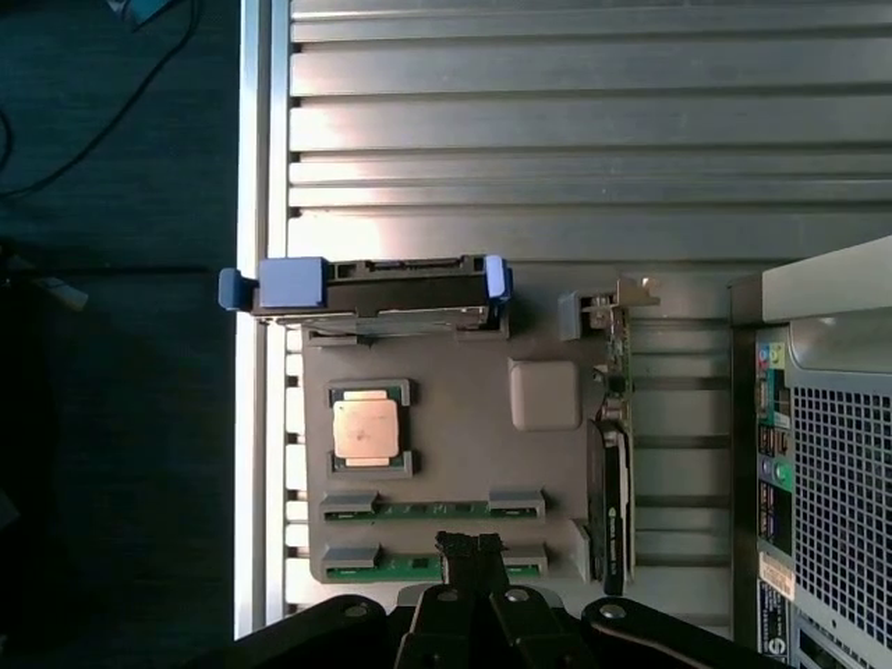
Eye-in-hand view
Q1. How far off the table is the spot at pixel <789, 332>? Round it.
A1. Its height is 2 inches.

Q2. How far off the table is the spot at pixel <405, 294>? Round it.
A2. It's 6 inches up.

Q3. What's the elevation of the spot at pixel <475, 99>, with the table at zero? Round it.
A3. It's 0 inches up.

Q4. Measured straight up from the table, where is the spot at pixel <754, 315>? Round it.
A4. It's 2 inches up.

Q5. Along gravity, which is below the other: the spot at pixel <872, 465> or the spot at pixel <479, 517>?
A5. It's the spot at pixel <479, 517>.

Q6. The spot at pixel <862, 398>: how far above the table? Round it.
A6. Its height is 5 inches.

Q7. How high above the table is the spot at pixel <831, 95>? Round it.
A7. Its height is 0 inches.

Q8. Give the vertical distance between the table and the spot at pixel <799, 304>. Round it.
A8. It's 4 inches up.

